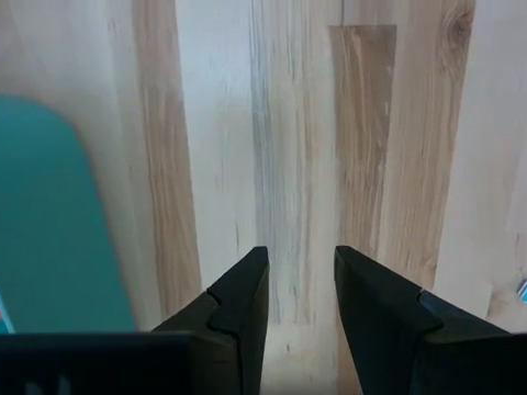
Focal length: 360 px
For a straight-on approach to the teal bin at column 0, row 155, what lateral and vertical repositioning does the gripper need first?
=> left: 5.0 inches, then up: 0.9 inches
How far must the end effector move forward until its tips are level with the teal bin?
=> 2.1 inches
